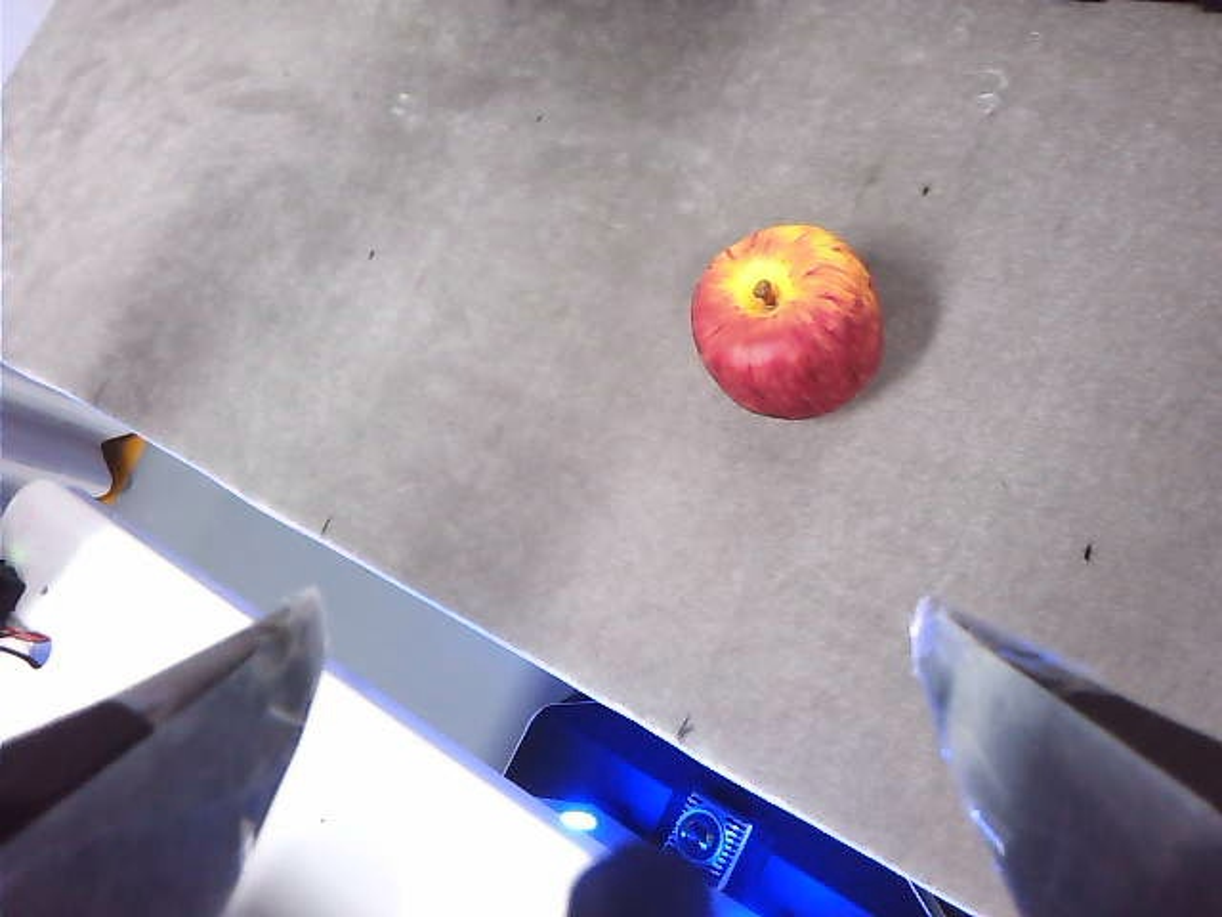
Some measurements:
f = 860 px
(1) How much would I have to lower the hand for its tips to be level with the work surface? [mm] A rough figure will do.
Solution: about 218 mm
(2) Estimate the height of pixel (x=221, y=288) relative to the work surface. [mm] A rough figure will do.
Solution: about 0 mm
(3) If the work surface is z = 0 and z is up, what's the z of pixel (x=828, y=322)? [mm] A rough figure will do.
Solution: about 61 mm
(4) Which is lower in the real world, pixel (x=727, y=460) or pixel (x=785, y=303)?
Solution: pixel (x=727, y=460)
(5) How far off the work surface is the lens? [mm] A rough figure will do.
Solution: about 342 mm
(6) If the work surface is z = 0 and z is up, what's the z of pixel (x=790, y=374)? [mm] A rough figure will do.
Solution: about 54 mm
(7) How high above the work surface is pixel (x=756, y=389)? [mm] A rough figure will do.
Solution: about 47 mm
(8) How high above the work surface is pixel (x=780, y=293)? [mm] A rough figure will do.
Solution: about 61 mm
